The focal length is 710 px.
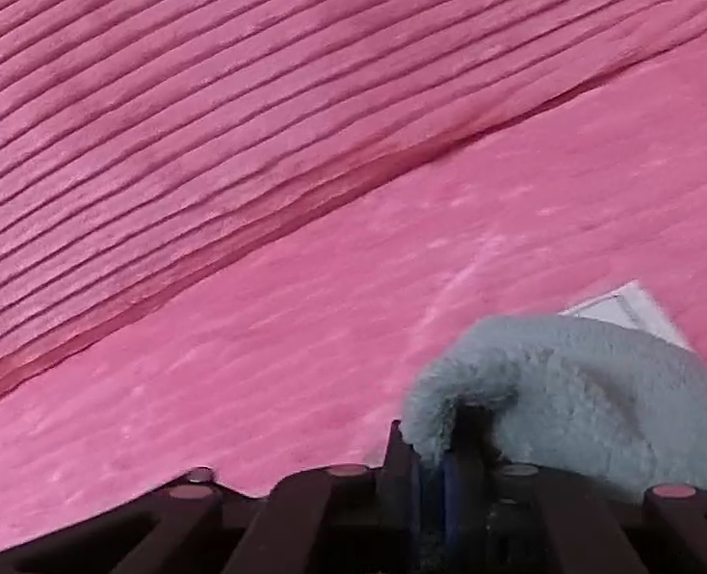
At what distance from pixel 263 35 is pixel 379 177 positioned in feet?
0.437

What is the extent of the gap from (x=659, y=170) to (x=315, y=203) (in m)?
0.249

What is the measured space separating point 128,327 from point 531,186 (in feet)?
1.063

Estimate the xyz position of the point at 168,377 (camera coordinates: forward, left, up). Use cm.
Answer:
(45.6, 12.2, -5.9)

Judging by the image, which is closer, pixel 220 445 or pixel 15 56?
pixel 220 445

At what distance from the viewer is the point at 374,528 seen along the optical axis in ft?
0.311

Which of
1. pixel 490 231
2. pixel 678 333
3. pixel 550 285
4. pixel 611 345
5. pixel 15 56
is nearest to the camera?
pixel 611 345

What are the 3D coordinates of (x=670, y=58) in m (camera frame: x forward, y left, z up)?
(0.475, -0.232, 0.170)

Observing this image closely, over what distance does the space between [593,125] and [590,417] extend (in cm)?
37.3

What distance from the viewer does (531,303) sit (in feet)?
1.103

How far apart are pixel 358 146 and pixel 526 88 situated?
13.0 cm

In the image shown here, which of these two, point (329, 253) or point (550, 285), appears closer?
point (550, 285)

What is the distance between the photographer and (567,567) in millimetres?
70

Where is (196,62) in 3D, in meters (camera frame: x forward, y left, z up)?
(0.485, 0.114, 0.158)

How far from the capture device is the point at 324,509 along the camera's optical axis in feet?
0.291

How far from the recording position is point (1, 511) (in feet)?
1.406

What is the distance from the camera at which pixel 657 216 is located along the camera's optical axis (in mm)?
340

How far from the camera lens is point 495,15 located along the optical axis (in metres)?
0.490

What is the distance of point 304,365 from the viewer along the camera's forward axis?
0.389 meters

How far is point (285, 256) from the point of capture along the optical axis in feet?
1.667

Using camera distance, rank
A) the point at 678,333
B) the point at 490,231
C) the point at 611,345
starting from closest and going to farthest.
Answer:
the point at 611,345 < the point at 678,333 < the point at 490,231

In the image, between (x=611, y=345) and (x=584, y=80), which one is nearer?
(x=611, y=345)
